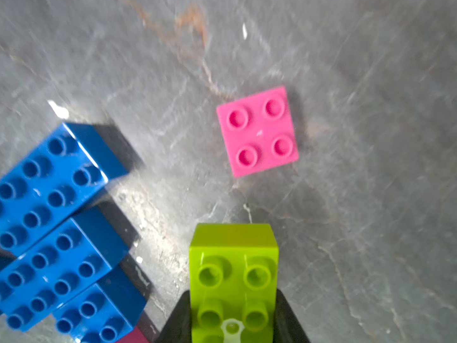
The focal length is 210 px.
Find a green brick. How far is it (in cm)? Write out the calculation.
Location: (234, 253)
Edges: (190, 296), (275, 296)
Apparent size = 275 - 190 = 85 px
Actual size ≈ 3.1 cm
Distance from the camera = focal length · actual size / apparent size = 210 · 3.1 / 85 = 7.7 cm
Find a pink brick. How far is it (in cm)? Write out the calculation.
Location: (255, 120)
Edges: (224, 141), (292, 123)
Apparent size = √((292 - 224)² + (141 - 123)²) = 70 px
Actual size ≈ 3.2 cm
Distance from the camera = focal length · actual size / apparent size = 210 · 3.2 / 70 = 9.6 cm
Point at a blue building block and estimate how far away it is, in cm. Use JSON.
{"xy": [68, 168], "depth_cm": 9.9}
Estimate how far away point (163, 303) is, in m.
0.132
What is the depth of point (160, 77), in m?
0.111
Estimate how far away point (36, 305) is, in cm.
10.9
